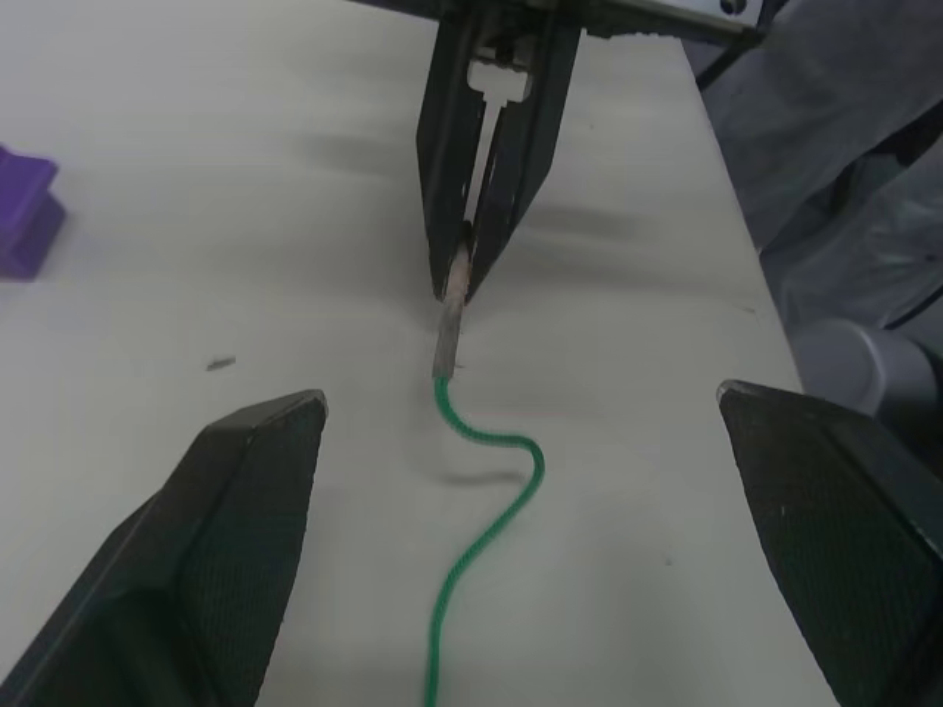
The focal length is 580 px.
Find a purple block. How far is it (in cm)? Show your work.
Pixel: (31, 212)
Endpoints: (32, 158), (32, 277)
Span in the image = 277 - 158 = 119 px
Physical span: about 3.3 cm
Depth = focal length * physical span / span in the image = 580 * 3.3 / 119 = 16.1 cm
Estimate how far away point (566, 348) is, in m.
0.165
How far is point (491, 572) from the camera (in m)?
0.129
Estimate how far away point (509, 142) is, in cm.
14.1
